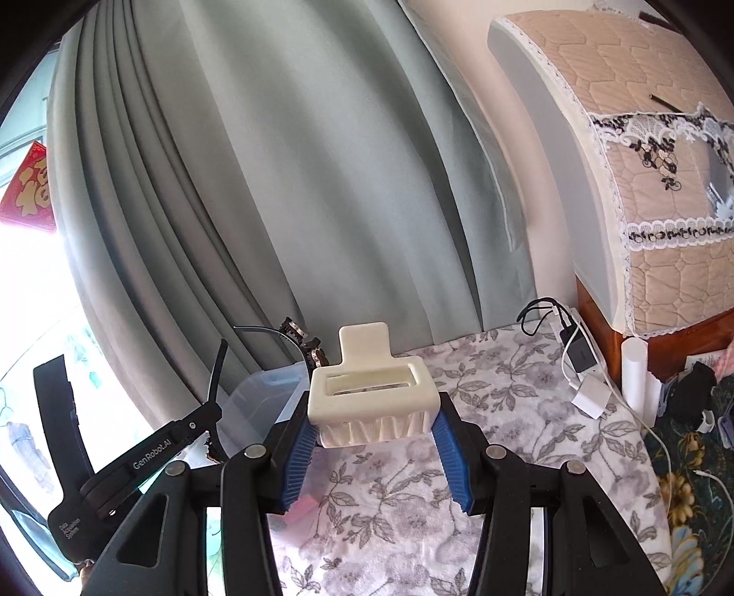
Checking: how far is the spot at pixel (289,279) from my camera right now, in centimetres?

57.5 cm.

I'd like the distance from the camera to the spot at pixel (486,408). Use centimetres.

41.7 cm.

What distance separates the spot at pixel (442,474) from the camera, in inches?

13.9 in.

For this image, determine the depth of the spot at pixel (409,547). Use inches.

10.7 in.

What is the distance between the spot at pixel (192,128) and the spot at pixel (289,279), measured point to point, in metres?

0.437 m.

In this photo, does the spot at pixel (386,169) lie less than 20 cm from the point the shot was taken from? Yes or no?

No.

